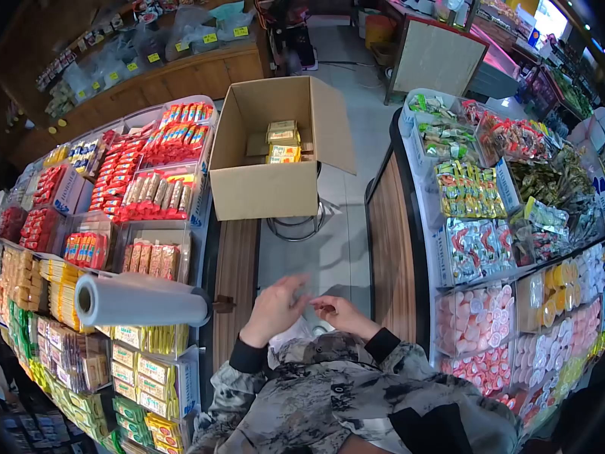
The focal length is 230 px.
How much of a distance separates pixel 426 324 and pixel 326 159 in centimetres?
59.0

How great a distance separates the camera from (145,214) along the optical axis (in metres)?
0.62

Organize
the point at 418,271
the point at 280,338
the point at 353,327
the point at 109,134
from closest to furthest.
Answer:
the point at 353,327 → the point at 280,338 → the point at 418,271 → the point at 109,134

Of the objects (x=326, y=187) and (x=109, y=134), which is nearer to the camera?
(x=109, y=134)

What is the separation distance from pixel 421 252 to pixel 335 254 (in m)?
0.74

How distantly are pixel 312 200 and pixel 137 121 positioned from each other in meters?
1.03

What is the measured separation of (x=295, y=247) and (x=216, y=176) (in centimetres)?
91.0

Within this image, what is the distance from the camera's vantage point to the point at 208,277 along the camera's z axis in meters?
0.70

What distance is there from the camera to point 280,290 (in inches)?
13.83

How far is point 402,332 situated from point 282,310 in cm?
69.5

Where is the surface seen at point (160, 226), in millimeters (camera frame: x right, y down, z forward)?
(-465, 0, 665)

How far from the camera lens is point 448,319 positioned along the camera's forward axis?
54.7 centimetres

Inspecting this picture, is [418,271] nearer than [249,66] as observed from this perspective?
Yes

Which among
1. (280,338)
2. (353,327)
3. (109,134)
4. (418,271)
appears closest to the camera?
(353,327)

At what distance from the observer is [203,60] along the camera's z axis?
4.400 feet

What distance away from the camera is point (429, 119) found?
74.0 cm

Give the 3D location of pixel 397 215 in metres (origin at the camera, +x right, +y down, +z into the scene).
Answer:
(0.402, -0.049, 0.925)

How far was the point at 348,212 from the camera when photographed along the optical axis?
1.51m

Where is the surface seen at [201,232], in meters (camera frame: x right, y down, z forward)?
(-0.347, 0.021, 0.754)

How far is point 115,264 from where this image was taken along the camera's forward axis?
0.61 m

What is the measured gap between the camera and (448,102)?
2.587 ft

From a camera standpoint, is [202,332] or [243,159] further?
[243,159]

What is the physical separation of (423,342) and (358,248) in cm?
84.1
